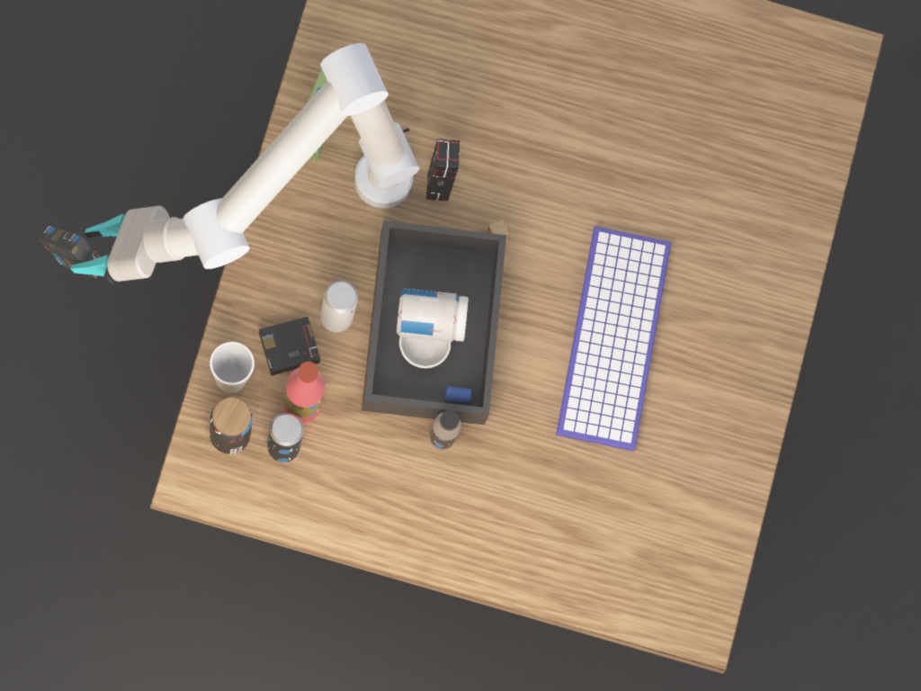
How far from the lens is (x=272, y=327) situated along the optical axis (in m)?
4.558

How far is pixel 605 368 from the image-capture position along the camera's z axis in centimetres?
460.9

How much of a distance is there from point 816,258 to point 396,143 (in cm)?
77.2

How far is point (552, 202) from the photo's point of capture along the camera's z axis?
184.41 inches

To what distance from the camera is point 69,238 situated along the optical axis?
4.268m

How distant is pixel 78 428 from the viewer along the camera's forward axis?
202.34 inches

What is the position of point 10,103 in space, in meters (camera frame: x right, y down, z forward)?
(-0.838, -0.451, 5.278)

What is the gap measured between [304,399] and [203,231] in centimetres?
39.2

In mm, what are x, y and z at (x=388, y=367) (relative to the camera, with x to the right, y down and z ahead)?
(-117, 36, 4585)

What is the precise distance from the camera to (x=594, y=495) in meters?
4.569

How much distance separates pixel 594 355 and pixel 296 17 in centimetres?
112.6

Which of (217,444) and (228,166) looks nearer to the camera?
(217,444)

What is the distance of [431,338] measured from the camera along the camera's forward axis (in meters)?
4.527

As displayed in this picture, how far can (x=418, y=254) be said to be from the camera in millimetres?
4637

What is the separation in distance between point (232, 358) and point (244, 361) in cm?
2.5

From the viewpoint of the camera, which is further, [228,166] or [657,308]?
[228,166]

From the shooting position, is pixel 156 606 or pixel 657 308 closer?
pixel 657 308
